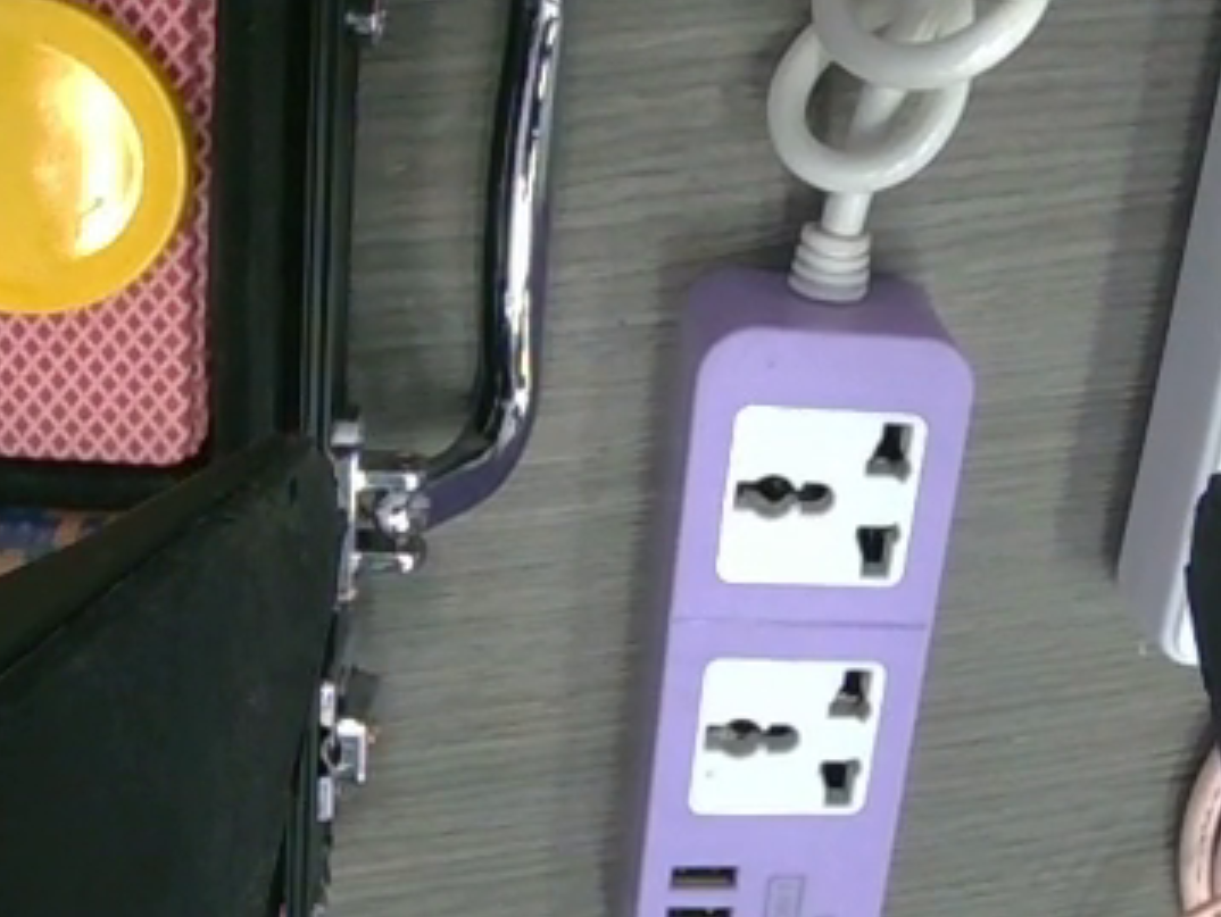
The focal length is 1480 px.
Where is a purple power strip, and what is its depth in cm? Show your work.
Pixel: (762, 864)
Edges: (663, 661), (921, 684)
Span in pixels = √((921 - 663)² + (684 - 661)²) = 259 px
True span ≈ 4.8 cm
Depth = focal length × true span / span in pixels = 1480 × 4.8 / 259 = 27.4 cm
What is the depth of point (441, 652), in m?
0.291
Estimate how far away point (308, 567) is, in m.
0.135
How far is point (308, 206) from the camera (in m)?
0.220
